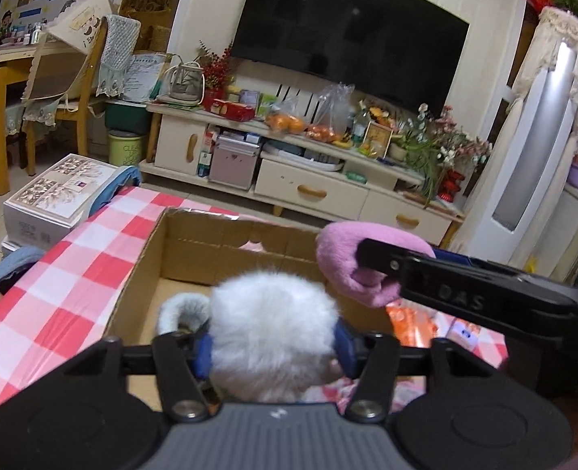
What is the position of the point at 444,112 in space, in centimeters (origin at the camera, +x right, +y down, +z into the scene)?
(89.3, -71.0, 147.1)

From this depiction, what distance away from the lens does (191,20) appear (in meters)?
1.309

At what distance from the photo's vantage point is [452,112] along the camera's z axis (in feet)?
4.914

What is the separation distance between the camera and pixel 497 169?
132.6 cm

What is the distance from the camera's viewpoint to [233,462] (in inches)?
1.71

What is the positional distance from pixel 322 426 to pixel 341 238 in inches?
6.01

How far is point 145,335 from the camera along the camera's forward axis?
270 millimetres

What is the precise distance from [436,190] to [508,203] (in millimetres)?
437

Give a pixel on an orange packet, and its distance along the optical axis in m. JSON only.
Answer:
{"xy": [409, 324], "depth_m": 0.287}

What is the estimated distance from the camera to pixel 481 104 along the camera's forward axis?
4.761 ft

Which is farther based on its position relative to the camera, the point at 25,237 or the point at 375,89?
the point at 375,89

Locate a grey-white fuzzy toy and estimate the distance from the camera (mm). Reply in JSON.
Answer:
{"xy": [183, 314], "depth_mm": 265}

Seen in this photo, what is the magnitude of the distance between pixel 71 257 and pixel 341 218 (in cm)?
130.9

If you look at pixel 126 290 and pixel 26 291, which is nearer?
pixel 126 290

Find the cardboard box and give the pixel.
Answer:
(146, 273)

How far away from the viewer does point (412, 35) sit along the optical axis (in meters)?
1.268

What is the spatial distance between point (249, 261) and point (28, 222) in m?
0.406

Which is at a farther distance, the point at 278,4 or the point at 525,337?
the point at 278,4

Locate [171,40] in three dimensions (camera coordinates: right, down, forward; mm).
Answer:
(-648, -1107, 1350)

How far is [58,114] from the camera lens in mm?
1100

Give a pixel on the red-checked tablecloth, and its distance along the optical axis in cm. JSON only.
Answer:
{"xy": [57, 289], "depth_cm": 27.5}
